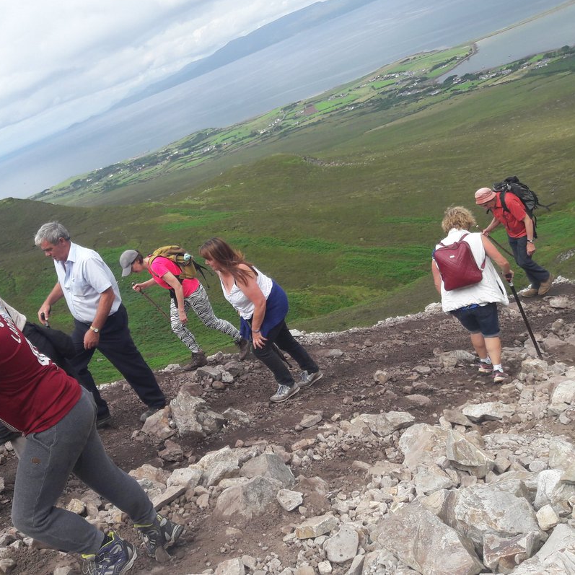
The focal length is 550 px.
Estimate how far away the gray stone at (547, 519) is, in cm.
416.8
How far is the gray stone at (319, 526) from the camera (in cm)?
484.0
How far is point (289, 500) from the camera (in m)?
5.42
